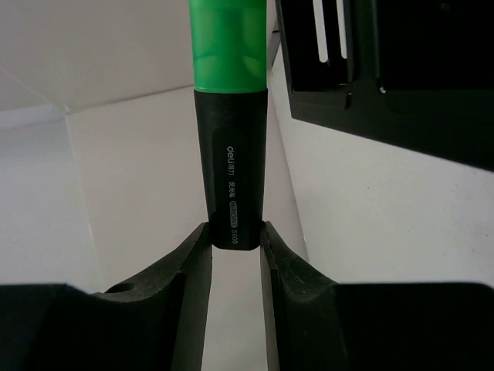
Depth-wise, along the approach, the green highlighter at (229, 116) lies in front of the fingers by 1.0 cm.
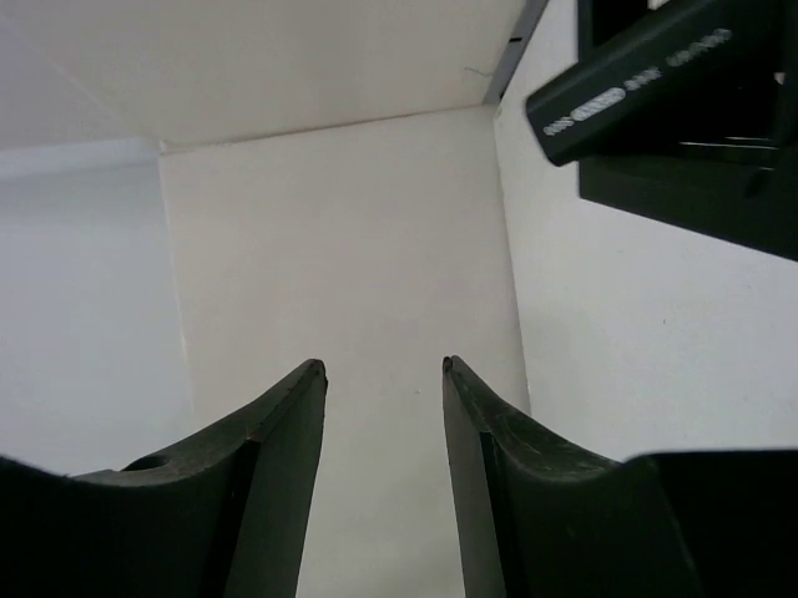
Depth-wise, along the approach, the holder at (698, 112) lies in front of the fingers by 3.2 cm.
